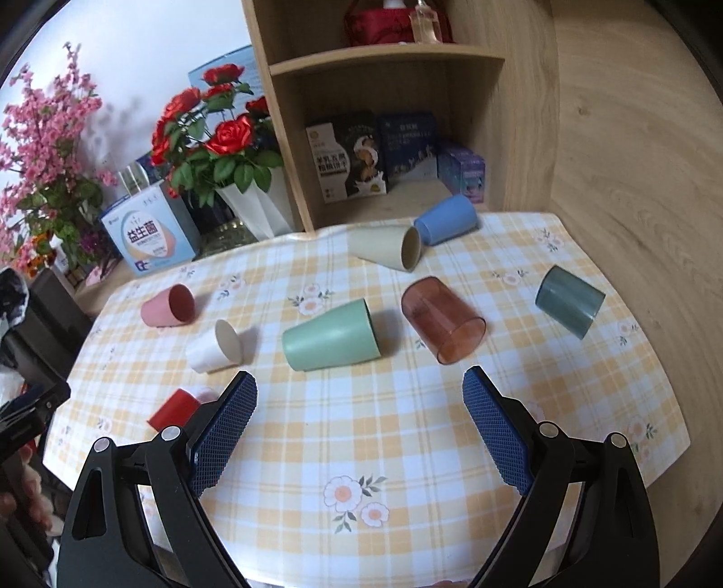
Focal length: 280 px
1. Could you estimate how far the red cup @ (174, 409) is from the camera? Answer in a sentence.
From the viewpoint of this photo, the red cup @ (174, 409) is 26.2 centimetres away.
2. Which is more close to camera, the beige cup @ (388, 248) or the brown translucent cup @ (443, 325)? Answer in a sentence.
Of the brown translucent cup @ (443, 325) and the beige cup @ (388, 248), the one nearer the lens is the brown translucent cup.
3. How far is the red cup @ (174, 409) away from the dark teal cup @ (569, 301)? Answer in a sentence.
The real-world distance between the red cup @ (174, 409) and the dark teal cup @ (569, 301) is approximately 50.9 centimetres.
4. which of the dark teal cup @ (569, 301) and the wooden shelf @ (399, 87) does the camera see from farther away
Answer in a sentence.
In terms of distance to the camera, between the dark teal cup @ (569, 301) and the wooden shelf @ (399, 87) the larger belongs to the wooden shelf.
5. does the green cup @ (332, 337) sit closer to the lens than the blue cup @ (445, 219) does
Yes
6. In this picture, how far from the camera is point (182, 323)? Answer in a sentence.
In this image, the depth of point (182, 323) is roughly 42.4 centimetres.
